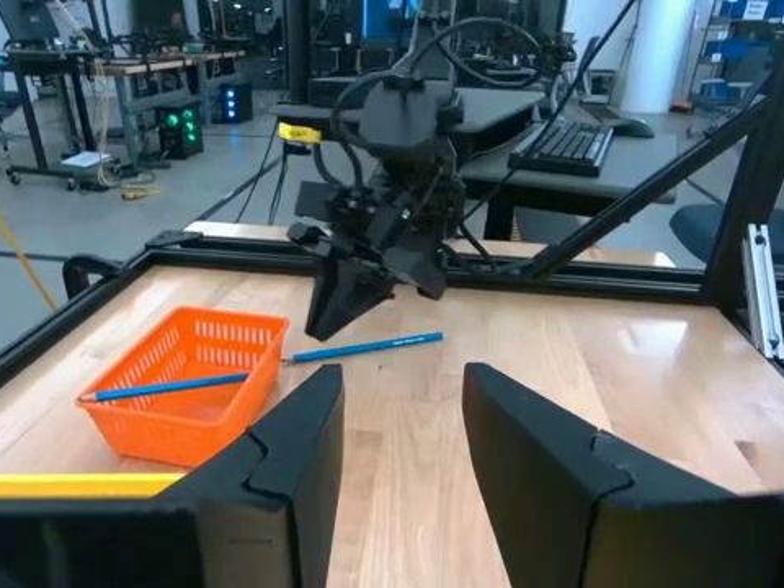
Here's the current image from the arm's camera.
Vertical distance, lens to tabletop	30.1 cm
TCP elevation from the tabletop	23.2 cm
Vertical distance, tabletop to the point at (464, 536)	0.0 cm
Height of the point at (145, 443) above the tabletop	2.6 cm
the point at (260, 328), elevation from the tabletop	4.5 cm
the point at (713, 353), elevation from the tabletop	0.0 cm
